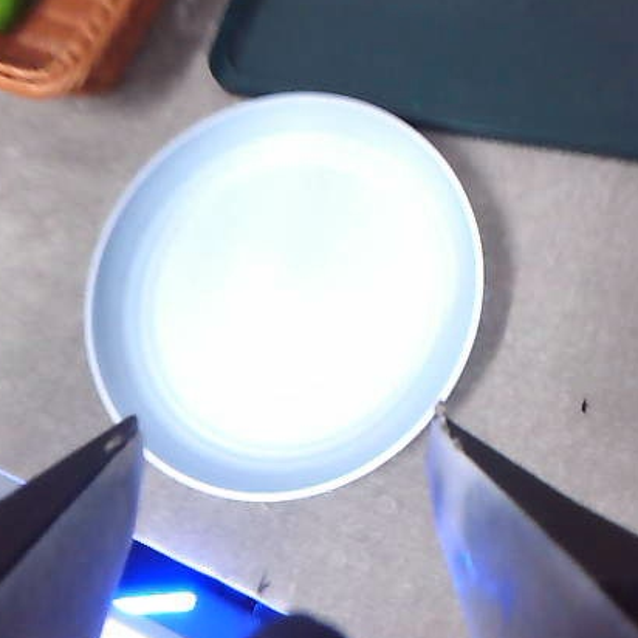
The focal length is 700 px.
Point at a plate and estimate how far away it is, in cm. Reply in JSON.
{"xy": [285, 277], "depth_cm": 35.8}
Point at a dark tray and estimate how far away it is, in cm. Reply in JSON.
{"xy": [609, 42], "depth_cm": 32.9}
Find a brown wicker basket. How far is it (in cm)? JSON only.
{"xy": [76, 39], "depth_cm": 36.0}
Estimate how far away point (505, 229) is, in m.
0.33
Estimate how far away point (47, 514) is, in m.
0.09
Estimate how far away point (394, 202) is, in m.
0.35
